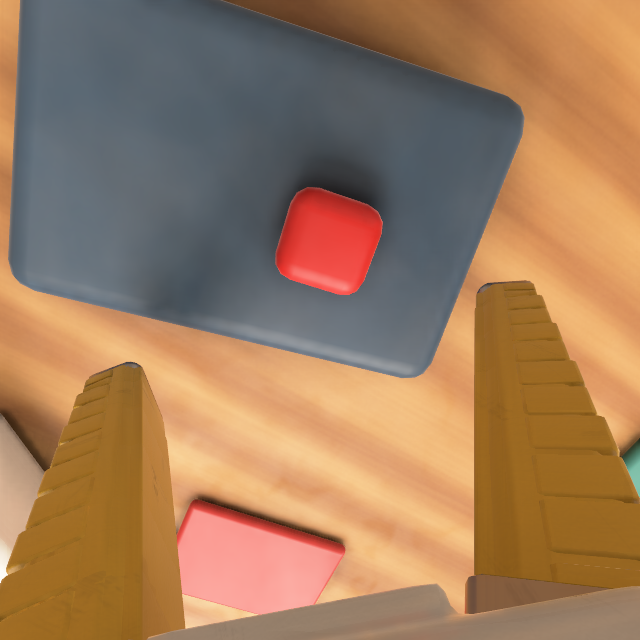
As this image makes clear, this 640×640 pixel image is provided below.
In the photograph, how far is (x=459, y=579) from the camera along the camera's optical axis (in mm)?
310

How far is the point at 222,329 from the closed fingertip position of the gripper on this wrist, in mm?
41

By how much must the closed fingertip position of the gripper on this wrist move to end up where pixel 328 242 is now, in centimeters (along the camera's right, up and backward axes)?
(0.5, 4.0, 1.5)

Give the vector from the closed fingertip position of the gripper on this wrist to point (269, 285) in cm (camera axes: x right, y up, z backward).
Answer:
(-1.7, 2.7, -0.8)

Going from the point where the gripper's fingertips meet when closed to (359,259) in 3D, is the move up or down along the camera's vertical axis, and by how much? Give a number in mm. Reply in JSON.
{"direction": "up", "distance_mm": 35}

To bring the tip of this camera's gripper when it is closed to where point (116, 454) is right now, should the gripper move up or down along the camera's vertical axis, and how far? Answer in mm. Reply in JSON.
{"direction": "down", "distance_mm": 18}

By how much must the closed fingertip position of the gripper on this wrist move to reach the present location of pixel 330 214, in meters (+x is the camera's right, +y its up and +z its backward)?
(0.006, 0.049, 0.018)

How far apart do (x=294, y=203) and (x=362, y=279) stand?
36 millimetres

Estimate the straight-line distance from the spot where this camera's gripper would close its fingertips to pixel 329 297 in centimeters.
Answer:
2.6

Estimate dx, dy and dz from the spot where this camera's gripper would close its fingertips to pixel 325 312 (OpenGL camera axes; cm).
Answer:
(0.5, 1.7, -1.2)

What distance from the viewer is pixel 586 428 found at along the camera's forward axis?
0.256ft

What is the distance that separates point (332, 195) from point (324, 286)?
0.103 feet

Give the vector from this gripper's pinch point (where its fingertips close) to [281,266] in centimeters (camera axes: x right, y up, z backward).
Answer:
(-1.1, 3.3, 1.0)

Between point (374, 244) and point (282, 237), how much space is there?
0.032m

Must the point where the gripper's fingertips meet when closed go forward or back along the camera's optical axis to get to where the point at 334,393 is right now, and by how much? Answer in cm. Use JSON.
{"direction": "forward", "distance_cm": 8.8}

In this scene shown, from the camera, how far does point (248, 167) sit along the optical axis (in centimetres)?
16.0

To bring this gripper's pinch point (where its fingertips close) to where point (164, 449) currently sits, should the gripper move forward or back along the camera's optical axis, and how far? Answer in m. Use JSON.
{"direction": "back", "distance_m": 0.023}

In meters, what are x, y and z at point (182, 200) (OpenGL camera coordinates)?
(-0.050, 0.044, -0.163)

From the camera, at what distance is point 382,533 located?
0.961 ft

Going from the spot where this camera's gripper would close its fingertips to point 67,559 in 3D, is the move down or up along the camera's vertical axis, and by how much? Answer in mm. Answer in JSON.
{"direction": "down", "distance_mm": 27}
